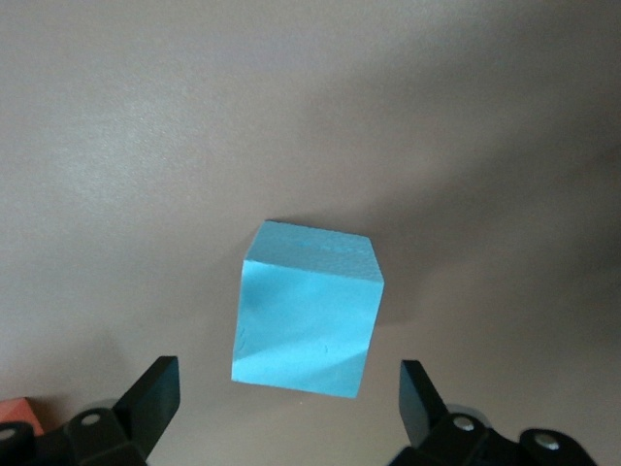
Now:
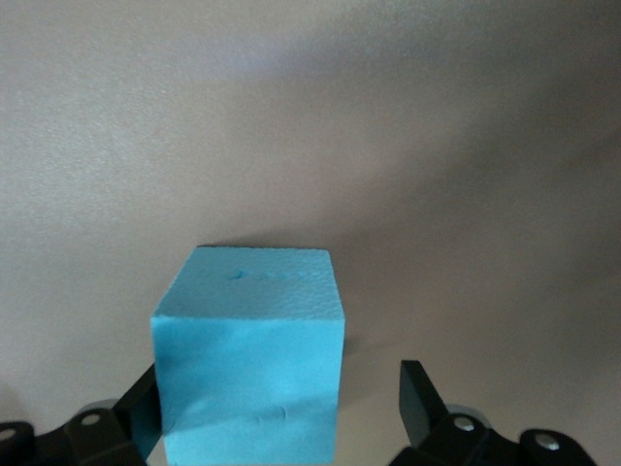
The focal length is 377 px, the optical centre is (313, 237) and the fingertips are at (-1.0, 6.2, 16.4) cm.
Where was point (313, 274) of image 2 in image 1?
[359, 251]
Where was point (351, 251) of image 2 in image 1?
[388, 239]
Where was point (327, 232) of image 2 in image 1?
[369, 221]
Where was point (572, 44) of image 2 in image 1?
[579, 73]
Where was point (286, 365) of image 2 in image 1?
[335, 312]
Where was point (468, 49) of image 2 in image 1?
[491, 76]
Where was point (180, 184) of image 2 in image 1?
[256, 175]
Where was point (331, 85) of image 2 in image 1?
[380, 102]
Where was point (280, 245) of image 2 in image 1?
[331, 228]
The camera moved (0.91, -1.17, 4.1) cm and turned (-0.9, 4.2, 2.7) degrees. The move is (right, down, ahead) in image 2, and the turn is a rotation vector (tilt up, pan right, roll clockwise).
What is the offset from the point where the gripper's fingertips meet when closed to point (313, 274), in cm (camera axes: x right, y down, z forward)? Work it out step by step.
Same point in image 1: (359, 251)
Lens distortion: small
Without the rotation = (359, 251) rotated by (0.9, -4.2, -2.7) degrees = (332, 243)
Shift in y = 243 - 274 = -31 px
Pixels from centre = 243 - 237 = 6 px
Depth = (focal length · move down - pixels from centre · move ahead) / shift = (377 · (-1.17) - 6 · 4.1) / (-31) = (-441.09 - 24.6) / (-31) = -465.69 / (-31) = 15.0 cm
Right of the camera = (x - centre x) · depth / focal length = (313 - 313) · 15.0 / 377 = 0.0 cm
Down from the camera = (y - centre y) · depth / focal length = (274 - 237) · 15.0 / 377 = 1.5 cm
Offset = (right, down, depth) - fingertips = (0.0, 1.5, 15.0) - (-1.0, 6.2, 16.4) = (1.0, -4.7, -1.4) cm
Would closing now pinch that exact spot? no
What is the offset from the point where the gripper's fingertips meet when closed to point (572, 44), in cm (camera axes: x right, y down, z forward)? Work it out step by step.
Same point in image 1: (579, 73)
Lens distortion: small
Without the rotation = (579, 73) rotated by (0.9, -4.2, -2.7) degrees = (534, 62)
Shift in x = 534 - 572 = -38 px
Pixels from centre = 534 - 313 = 221 px
Depth = (focal length · move right - pixels from centre · move ahead) / shift = (377 · 0.91 - 221 · 4.1) / (-38) = (343.07 - 906.1) / (-38) = -563.03 / (-38) = 14.8 cm
Right of the camera ≈ 10.3 cm
Down from the camera ≈ -7.7 cm
Offset = (right, down, depth) - fingertips = (10.3, -7.7, 14.8) - (-1.0, 6.2, 16.4) = (11.3, -13.9, -1.6) cm
Would closing now pinch that exact spot? no
